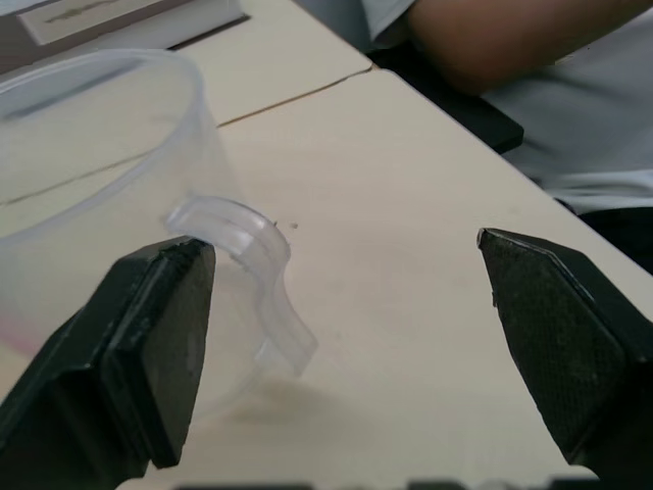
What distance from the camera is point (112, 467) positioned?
0.202 ft

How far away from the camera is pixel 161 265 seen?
70 mm

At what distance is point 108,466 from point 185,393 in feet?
0.05

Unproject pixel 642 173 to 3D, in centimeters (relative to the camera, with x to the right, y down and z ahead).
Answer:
(41.3, -8.7, 51.3)

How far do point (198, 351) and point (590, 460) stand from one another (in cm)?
7.2

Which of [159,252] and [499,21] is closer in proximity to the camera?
[159,252]

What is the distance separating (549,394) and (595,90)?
1.798 ft

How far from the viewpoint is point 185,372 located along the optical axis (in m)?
0.07

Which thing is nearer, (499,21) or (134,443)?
(134,443)

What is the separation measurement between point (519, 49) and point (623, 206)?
0.27 metres

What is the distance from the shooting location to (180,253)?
0.251 ft

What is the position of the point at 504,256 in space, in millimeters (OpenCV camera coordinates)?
(40, 4, 89)

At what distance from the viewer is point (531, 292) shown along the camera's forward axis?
0.08 metres

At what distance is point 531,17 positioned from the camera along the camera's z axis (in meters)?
0.39

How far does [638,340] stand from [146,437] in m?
0.07

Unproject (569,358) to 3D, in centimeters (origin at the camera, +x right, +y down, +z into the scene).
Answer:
(4.1, 2.0, 6.6)

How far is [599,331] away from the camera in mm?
60

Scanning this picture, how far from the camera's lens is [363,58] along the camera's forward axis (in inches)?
14.33

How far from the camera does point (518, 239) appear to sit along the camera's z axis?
8.4 centimetres

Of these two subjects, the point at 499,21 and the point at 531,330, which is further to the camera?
the point at 499,21

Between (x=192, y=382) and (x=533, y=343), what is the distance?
0.216 ft
